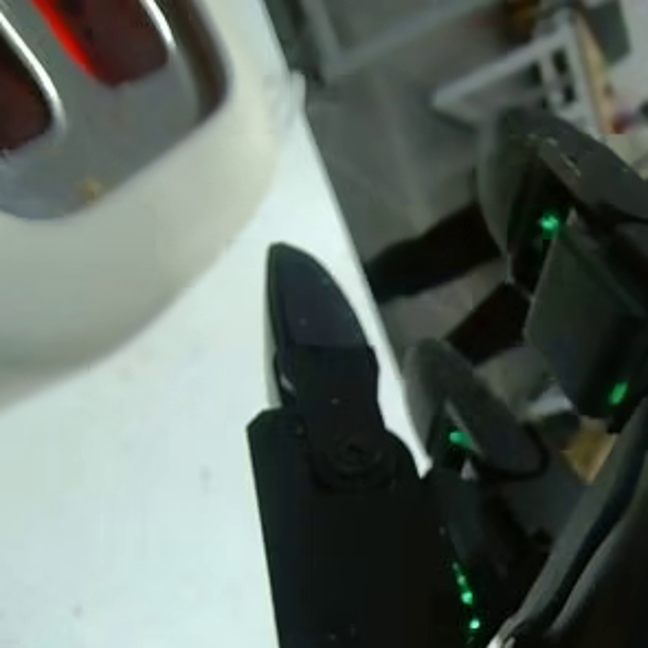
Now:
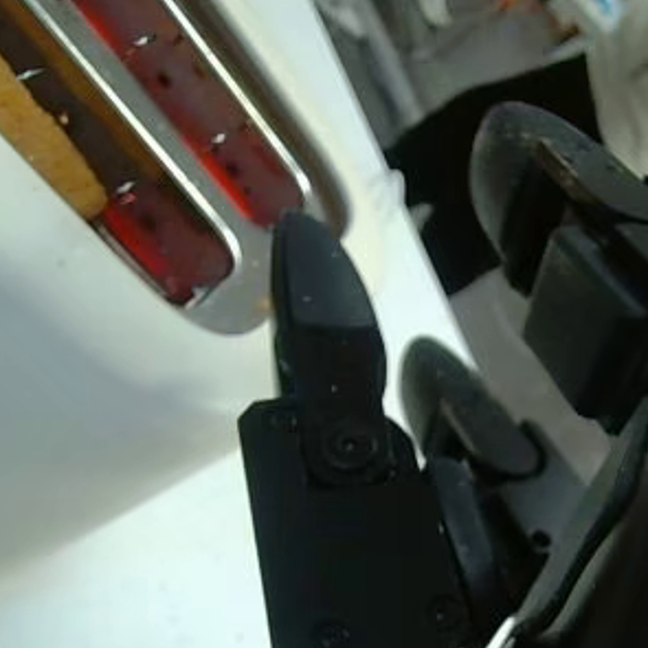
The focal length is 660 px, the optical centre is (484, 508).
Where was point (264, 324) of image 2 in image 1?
[90, 210]
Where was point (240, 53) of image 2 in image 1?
out of view
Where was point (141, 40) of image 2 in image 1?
out of view
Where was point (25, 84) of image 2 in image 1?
out of view
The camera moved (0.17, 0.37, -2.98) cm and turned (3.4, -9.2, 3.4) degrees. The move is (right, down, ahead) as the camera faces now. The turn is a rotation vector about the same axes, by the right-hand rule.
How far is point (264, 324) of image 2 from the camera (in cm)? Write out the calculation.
Match in image 1: (90, 210)
Lens distortion: small
With the camera's turn undone = (90, 210) rotated by (-3.4, 9.2, -3.4) degrees = (215, 295)
Disparity in x = 215 - 264 = -49 px
Pixels from centre = 215 - 484 = -269 px
Depth = (focal length * move right - pixels from centre * move ahead) / disparity = (660 * 0.17 - (-269) * (-2.98)) / (-49) = (112.2 - 801.62) / (-49) = -689.42 / (-49) = 14.1 cm
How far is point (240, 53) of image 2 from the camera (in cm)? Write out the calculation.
Match in image 1: out of view, so can't triangulate
Estimated depth: about 17.7 cm
